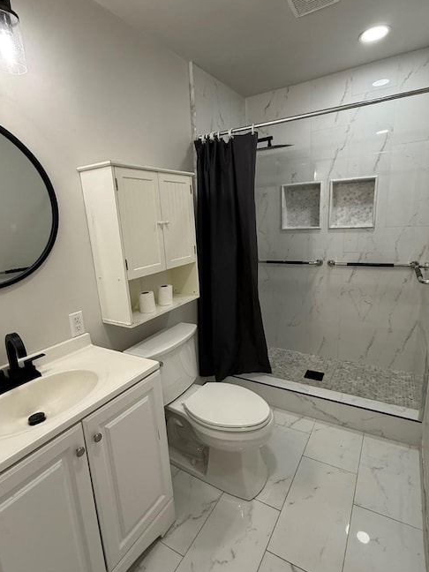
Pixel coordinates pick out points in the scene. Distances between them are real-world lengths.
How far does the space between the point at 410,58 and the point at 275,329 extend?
2255 millimetres

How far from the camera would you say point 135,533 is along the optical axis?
1.26 m

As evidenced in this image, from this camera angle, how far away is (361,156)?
242 cm

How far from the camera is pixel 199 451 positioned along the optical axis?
187 cm

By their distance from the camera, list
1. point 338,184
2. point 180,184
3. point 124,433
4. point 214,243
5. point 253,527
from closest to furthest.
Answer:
1. point 124,433
2. point 253,527
3. point 180,184
4. point 214,243
5. point 338,184

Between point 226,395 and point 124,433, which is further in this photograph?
point 226,395

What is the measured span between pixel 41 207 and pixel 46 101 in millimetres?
443

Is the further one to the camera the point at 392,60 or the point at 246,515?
the point at 392,60

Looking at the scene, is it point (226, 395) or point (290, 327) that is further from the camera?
point (290, 327)

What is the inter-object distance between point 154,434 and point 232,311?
43.4 inches

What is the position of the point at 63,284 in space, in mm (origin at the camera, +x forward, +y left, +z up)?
(1421, 696, 3)

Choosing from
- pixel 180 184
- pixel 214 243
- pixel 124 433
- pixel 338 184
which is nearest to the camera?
pixel 124 433

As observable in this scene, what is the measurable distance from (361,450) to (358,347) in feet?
3.23

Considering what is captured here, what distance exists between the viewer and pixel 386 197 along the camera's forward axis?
2.39 m

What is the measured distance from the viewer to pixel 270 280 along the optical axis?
9.82 ft

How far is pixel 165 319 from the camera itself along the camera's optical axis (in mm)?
2006

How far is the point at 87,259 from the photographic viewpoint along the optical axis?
1.52 m

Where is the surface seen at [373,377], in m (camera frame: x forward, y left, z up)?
(2.48, -1.26, -0.73)

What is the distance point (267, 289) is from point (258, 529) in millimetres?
1949

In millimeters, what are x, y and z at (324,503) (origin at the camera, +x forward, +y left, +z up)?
(1564, -557, -1109)

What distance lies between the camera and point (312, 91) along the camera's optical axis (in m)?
2.50

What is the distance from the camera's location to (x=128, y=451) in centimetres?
120

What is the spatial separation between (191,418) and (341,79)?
8.50 ft
